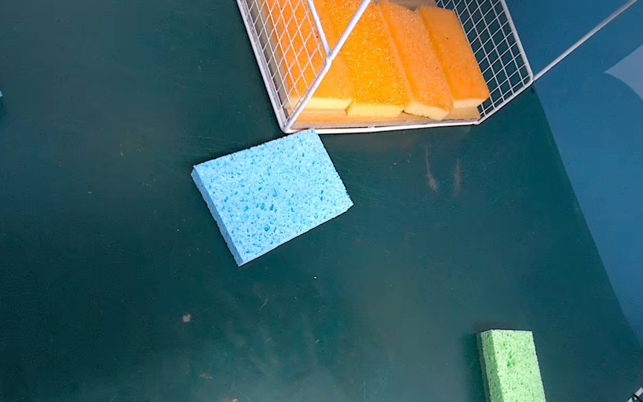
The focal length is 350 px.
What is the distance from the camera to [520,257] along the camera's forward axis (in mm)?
435

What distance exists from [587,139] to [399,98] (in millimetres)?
397

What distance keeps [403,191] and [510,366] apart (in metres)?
0.196

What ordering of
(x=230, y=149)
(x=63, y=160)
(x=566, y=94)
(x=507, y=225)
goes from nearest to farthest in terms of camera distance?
(x=63, y=160) → (x=230, y=149) → (x=507, y=225) → (x=566, y=94)

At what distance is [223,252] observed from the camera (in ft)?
0.830

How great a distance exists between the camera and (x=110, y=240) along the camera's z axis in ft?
0.722

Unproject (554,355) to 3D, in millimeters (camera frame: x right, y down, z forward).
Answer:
(283, 175, 404)

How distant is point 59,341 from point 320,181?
20.9cm

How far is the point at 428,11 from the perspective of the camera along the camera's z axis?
1.476ft

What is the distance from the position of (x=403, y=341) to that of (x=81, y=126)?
0.957 feet

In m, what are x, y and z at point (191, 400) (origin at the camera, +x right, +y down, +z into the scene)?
(-0.084, 0.119, 0.204)

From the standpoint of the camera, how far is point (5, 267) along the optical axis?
0.188 meters

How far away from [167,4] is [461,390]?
1.340 feet

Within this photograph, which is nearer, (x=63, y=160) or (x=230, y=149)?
(x=63, y=160)

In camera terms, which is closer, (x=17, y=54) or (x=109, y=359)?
(x=109, y=359)

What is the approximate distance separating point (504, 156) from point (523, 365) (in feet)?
0.863

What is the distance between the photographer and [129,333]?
0.203m

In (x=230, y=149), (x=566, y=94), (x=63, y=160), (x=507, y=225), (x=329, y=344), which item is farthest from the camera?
(x=566, y=94)

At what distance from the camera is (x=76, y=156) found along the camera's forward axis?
0.758ft

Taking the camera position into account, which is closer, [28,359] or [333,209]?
[28,359]

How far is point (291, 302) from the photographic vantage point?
0.865ft

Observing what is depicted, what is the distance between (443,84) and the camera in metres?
0.410

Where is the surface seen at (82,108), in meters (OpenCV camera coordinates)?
(-0.161, -0.056, 0.245)
